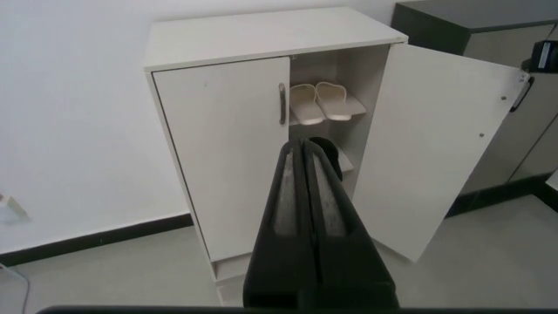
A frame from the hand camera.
(1) How far into the scene is pixel (538, 118), counting from the camera?
[A] 22.2cm [B] 103.8cm [C] 48.0cm
Solution: B
(2) How far from the camera would you say pixel (191, 50) is?
[A] 123.3cm [B] 58.8cm
Solution: B
(3) depth of pixel (425, 17)
[A] 150.9cm [B] 277.8cm [C] 81.9cm [D] 44.5cm
Solution: C
(4) Does the cabinet seen at (261, 35) or pixel (64, 85) sit farther from the camera?
[A] the cabinet seen at (261, 35) [B] pixel (64, 85)
Solution: B
(5) what's the real distance pixel (115, 187) to the cabinet seen at (261, 35)
[A] 292.0cm [B] 81.0cm [C] 42.7cm [D] 153.8cm
Solution: B
(6) What's the straight distance from pixel (412, 224) over to pixel (538, 118)?
[A] 29.9cm [B] 308.5cm [C] 141.7cm [D] 65.1cm
Solution: D
(7) Tell me how far into the scene pixel (115, 187) sits, measured from the camera.
[A] 107.4cm [B] 52.1cm
Solution: A
